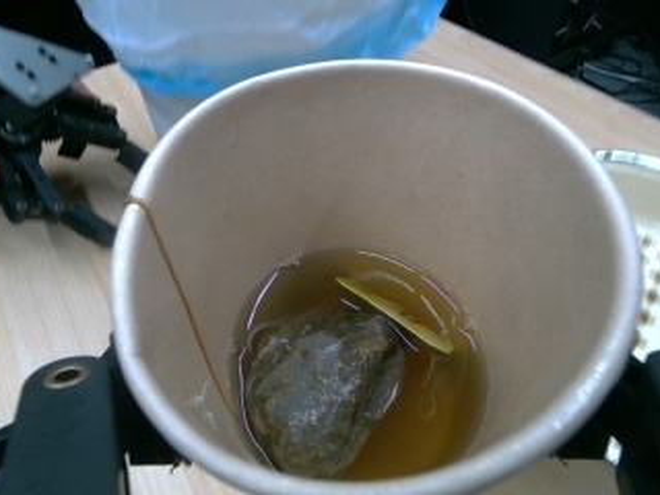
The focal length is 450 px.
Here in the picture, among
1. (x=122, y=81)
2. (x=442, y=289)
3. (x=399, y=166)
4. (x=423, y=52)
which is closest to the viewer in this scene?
(x=399, y=166)

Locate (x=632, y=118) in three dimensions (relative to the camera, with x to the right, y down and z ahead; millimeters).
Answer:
(298, -128, 452)

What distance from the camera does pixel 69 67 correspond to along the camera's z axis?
0.29 meters

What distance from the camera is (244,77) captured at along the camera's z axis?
0.23 m

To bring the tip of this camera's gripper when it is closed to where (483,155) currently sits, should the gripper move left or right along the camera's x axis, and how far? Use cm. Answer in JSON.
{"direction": "right", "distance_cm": 2.9}

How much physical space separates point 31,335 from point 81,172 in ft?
0.55

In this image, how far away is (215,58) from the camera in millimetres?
228

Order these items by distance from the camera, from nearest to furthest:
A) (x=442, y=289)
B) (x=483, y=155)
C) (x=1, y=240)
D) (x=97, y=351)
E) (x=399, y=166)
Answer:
(x=483, y=155)
(x=399, y=166)
(x=442, y=289)
(x=97, y=351)
(x=1, y=240)

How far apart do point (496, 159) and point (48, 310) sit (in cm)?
31.1

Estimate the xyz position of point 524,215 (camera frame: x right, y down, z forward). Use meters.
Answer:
(0.040, -0.007, 0.095)

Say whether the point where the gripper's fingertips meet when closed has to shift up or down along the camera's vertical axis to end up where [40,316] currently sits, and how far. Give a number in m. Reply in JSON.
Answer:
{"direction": "down", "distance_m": 0.040}

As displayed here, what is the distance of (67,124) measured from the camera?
1.086 ft

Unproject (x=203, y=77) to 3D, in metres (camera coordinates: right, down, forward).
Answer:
(-0.069, -0.092, 0.239)

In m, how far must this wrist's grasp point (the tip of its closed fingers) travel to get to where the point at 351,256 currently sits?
0.05

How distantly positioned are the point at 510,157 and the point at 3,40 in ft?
1.03

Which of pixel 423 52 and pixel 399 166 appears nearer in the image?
pixel 399 166

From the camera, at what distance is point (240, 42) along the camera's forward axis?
0.22 m

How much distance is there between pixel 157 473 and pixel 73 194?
254 mm

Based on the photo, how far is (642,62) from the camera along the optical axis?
1.81 metres

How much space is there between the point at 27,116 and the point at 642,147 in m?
0.51

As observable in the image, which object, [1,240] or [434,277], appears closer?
[434,277]

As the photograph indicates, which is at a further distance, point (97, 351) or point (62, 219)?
point (62, 219)

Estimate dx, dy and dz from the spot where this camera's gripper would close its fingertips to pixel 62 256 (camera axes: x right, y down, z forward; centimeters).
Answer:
(-20.6, 0.1, 21.6)

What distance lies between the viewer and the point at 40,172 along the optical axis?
1.004 ft

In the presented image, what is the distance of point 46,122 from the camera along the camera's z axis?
0.32 metres

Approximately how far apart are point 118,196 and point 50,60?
4.70 inches

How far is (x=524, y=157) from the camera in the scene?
91 millimetres
